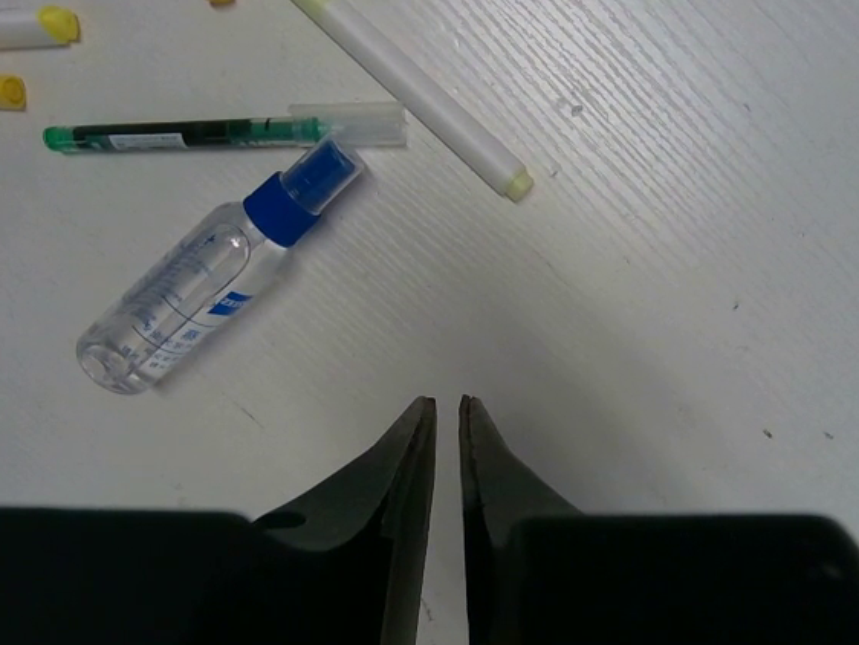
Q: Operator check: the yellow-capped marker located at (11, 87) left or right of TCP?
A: Left.
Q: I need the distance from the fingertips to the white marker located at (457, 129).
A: About 11 cm.
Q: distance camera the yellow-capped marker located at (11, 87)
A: About 23 cm.
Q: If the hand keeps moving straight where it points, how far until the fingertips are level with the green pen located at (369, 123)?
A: About 12 cm.
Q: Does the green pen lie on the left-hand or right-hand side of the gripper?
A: Left.
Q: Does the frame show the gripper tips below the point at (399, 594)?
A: No.
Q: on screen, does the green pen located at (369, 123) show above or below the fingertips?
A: Above.
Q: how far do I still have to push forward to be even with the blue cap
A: About 9 cm.
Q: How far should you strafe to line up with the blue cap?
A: 6 cm left.
